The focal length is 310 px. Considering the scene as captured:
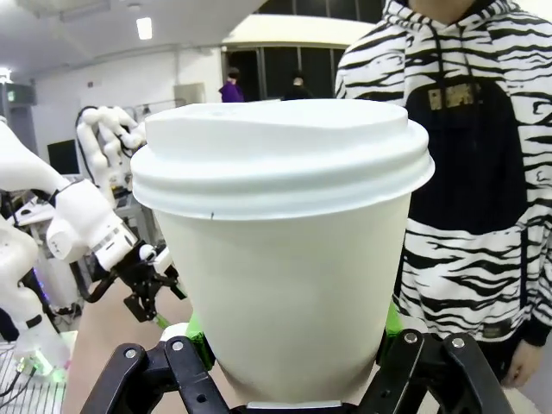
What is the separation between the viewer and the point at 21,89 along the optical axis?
4.14m

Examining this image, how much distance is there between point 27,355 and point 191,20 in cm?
452.2

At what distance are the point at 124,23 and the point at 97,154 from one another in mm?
2603

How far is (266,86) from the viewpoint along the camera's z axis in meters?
5.91

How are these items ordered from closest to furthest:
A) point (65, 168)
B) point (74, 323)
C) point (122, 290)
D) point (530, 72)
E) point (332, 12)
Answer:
point (530, 72) < point (122, 290) < point (74, 323) < point (65, 168) < point (332, 12)

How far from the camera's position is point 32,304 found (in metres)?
0.66

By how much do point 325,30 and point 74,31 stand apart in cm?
478.5

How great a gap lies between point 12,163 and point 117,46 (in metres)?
5.20

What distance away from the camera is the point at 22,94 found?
13.739 ft

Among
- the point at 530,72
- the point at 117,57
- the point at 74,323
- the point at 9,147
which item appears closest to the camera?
the point at 530,72

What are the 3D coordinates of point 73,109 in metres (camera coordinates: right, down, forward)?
(-3.959, -2.054, 5.028)

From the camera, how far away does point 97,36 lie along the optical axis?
350.3 cm

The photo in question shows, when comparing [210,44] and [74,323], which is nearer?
[74,323]

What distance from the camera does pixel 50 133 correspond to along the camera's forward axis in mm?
4955

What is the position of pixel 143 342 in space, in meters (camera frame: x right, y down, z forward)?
(-0.313, 0.305, 0.657)

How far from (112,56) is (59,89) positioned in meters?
1.27

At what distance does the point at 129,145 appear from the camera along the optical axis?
2.07 meters

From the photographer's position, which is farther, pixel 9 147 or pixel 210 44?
pixel 210 44

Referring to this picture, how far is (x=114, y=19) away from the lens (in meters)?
2.99

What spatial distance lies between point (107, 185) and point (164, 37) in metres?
3.80

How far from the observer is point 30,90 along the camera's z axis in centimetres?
442.9

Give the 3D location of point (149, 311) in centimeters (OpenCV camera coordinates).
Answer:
(-24.7, 19.1, 56.2)

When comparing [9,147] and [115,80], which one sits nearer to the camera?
[9,147]
